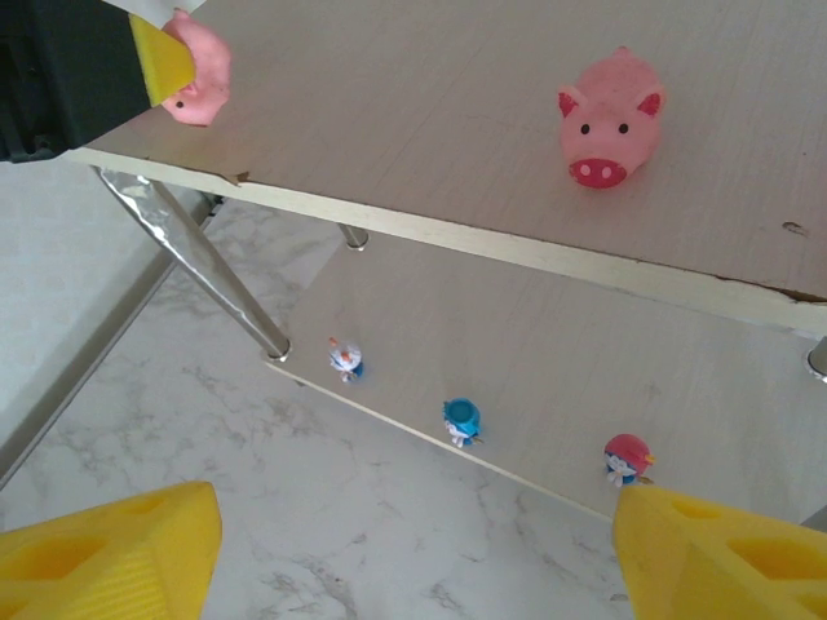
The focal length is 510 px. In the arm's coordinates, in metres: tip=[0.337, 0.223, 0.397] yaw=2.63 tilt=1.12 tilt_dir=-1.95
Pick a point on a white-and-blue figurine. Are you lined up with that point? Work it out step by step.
White-and-blue figurine: at (460, 413)
Going straight down, the gripper lands at: (451, 553)
Gap right in the picture ≈ -0.034 m
Gap up in the picture ≈ 0.158 m
Picture right, in the arm's axes = (cos(yaw), sin(yaw)) = (cos(2.63), sin(2.63)) = (-0.872, 0.490)
Picture up, in the arm's axes = (-sin(yaw), cos(yaw)) = (-0.490, -0.872)
Move = gap right × picture right + gap up × picture up = -0.034 × (-0.872, 0.490) + 0.158 × (-0.490, -0.872) = (-0.048, -0.154) m
New position = tip + move = (0.337, 0.223) + (-0.048, -0.154) = (0.289, 0.069) m
Length of the move = √((-0.048)² + (-0.154)²) = 0.161 m
Lined up (within 0.02 m)? 0.161 ≥ 0.02, so no
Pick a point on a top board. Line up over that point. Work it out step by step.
Top board: at (408, 115)
Going straight down, the gripper lands at: (451, 553)
Gap right in the picture ≈ -0.012 m
Gap up in the picture ≈ 0.180 m
Picture right, in the arm's axes = (cos(yaw), sin(yaw)) = (cos(2.63), sin(2.63)) = (-0.872, 0.490)
Picture up, in the arm's axes = (-sin(yaw), cos(yaw)) = (-0.490, -0.872)
Move = gap right × picture right + gap up × picture up = -0.012 × (-0.872, 0.490) + 0.180 × (-0.490, -0.872) = (-0.078, -0.163) m
New position = tip + move = (0.337, 0.223) + (-0.078, -0.163) = (0.259, 0.060) m
Length of the move = √((-0.078)² + (-0.163)²) = 0.181 m
Lined up before the move (within 0.02 m)? 0.181 ≥ 0.02, so no
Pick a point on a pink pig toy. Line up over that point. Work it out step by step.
Pink pig toy: at (613, 109)
Going straight down, the gripper lands at: (451, 553)
Gap right in the picture ≈ 0.061 m
Gap up in the picture ≈ 0.116 m
Picture right, in the arm's axes = (cos(yaw), sin(yaw)) = (cos(2.63), sin(2.63)) = (-0.872, 0.490)
Picture up, in the arm's axes = (-sin(yaw), cos(yaw)) = (-0.490, -0.872)
Move = gap right × picture right + gap up × picture up = 0.061 × (-0.872, 0.490) + 0.116 × (-0.490, -0.872) = (-0.110, -0.071) m
New position = tip + move = (0.337, 0.223) + (-0.110, -0.071) = (0.227, 0.152) m
Length of the move = √((-0.110)² + (-0.071)²) = 0.131 m
Lined up before the move (within 0.02 m)? 0.131 ≥ 0.02, so no
